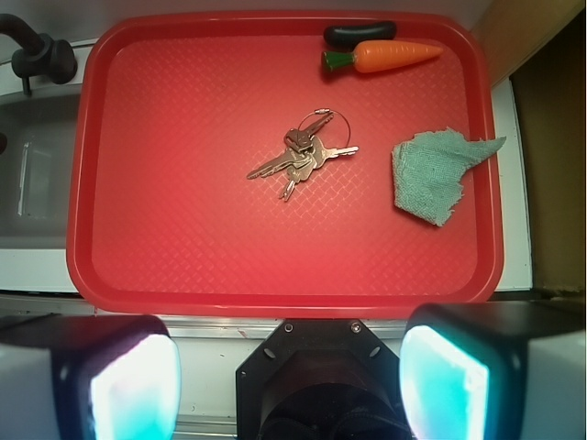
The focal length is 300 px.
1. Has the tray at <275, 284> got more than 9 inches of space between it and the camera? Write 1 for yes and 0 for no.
1
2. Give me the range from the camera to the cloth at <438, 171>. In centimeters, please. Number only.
28.9
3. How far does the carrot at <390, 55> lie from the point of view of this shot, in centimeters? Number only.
28.7
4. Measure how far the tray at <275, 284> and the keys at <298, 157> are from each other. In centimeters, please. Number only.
12.7
